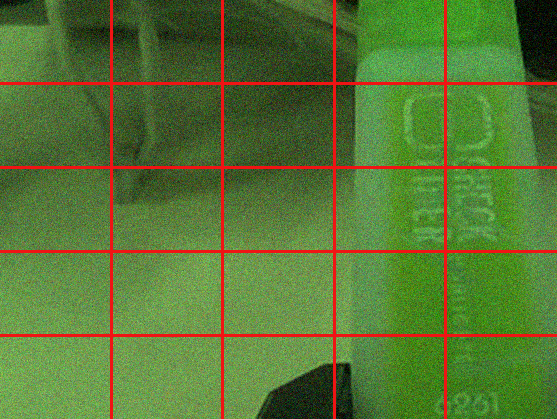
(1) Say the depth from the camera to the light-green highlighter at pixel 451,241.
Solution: 9.7 centimeters
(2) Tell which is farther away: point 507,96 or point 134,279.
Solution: Point 134,279
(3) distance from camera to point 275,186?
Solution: 22.1 centimeters
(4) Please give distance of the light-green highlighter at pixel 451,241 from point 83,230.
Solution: 13.0 centimeters
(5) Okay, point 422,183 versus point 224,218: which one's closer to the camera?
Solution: Point 422,183
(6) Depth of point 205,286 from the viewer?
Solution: 19.7 centimeters
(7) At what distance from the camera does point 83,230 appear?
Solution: 20.9 centimeters
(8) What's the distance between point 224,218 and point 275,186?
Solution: 1.7 centimeters
